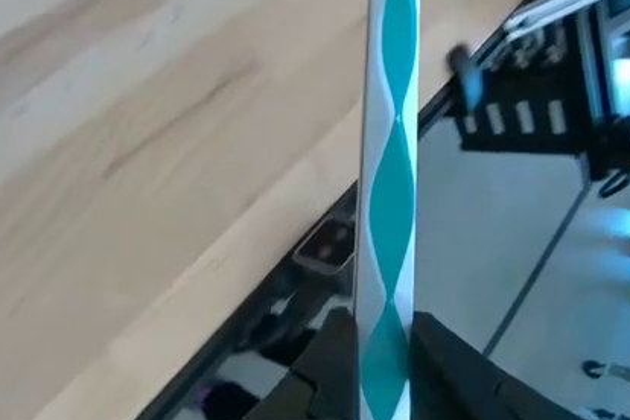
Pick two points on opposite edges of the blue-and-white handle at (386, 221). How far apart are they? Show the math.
Actual size ≈ 1.0 cm
Edges: (358, 221), (414, 222)
Size in the image = √((414 - 358)² + (222 - 221)²) = 56 px
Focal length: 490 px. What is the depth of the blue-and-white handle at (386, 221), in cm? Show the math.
Depth = focal length × actual size / size in the image = 490 × 1.0 / 56 = 8.8 cm
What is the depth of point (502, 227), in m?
2.206
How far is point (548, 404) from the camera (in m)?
0.065
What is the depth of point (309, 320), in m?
0.310
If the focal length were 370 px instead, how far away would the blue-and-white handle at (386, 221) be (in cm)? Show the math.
Depth = focal length × actual size / size in the image = 370 × 1.0 / 56 = 6.6 cm
